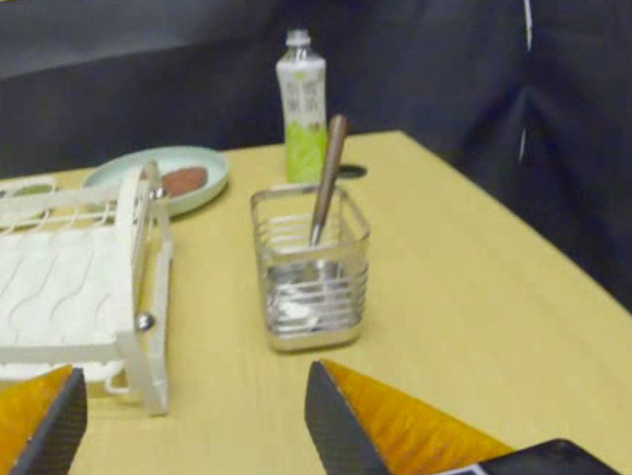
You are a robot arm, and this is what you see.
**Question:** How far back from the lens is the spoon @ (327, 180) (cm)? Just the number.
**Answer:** 35

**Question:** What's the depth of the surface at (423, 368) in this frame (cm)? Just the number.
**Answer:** 31

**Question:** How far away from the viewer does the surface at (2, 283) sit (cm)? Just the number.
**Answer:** 37

